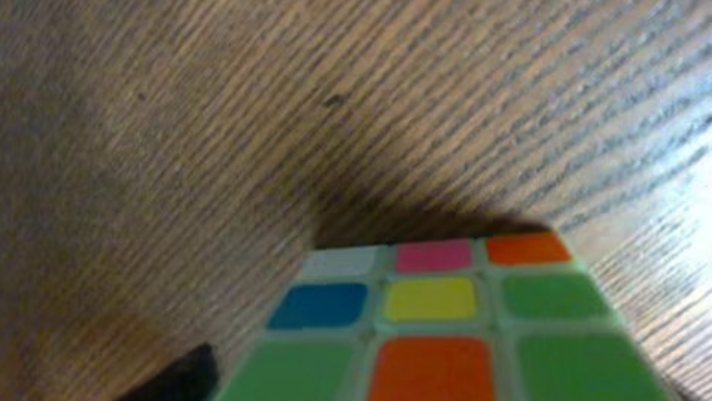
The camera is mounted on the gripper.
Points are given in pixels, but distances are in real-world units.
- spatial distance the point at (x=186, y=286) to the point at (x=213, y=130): 1.6 in
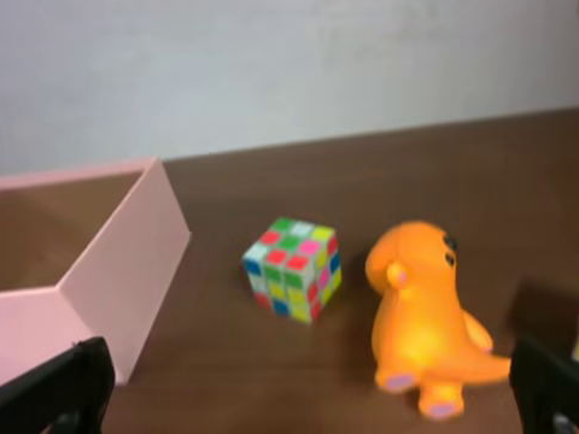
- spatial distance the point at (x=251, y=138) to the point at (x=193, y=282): 12.2 in
